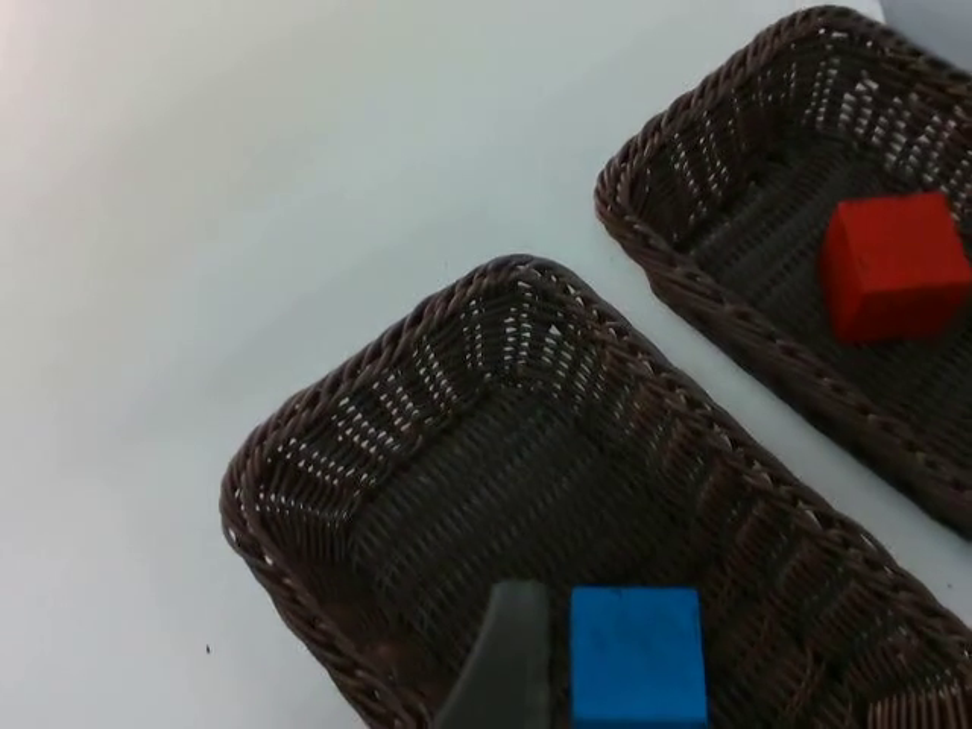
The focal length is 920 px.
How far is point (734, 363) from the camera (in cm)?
47.3
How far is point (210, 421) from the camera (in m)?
0.47
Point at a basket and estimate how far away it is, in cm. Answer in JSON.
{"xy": [511, 436], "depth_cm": 44.7}
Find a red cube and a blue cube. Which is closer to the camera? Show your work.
Red cube: at (896, 272), depth ≈ 41.5 cm
Blue cube: at (635, 637), depth ≈ 35.5 cm
Depths: 35.5 < 41.5
Answer: blue cube
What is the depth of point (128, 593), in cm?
43.4
